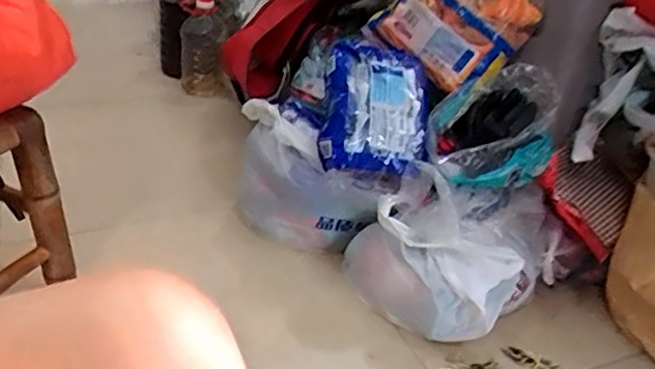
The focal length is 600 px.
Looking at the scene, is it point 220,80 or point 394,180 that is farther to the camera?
point 220,80

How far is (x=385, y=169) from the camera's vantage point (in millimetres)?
1004

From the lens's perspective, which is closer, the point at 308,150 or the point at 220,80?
the point at 308,150

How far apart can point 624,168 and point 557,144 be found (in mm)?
146

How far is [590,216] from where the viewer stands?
1.096 meters

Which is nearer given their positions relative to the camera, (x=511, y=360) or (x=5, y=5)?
(x=5, y=5)

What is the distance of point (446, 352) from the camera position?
975 mm

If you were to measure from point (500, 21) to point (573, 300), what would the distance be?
51.5 centimetres

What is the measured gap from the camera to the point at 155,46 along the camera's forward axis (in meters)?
2.052

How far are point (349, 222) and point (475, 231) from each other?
0.221 metres

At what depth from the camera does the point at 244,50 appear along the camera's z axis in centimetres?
137.4

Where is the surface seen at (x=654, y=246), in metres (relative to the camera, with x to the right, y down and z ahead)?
(0.496, 0.093, 0.913)

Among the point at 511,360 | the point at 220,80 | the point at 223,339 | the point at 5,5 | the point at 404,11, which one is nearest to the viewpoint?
the point at 223,339

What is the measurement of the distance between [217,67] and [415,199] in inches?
35.33

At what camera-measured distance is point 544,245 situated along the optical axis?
3.314 ft

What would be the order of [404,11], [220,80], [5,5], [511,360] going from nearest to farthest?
[5,5] → [511,360] → [404,11] → [220,80]

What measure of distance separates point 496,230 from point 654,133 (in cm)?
28.1

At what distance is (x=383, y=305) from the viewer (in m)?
1.004

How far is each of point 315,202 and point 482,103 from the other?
344 millimetres

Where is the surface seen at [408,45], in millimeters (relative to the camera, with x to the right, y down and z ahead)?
(143, -245, 1058)

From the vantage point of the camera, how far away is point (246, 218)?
118.1 cm

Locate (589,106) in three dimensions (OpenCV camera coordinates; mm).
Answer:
(487, -146, 1122)

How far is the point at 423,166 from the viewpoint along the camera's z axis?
0.964m
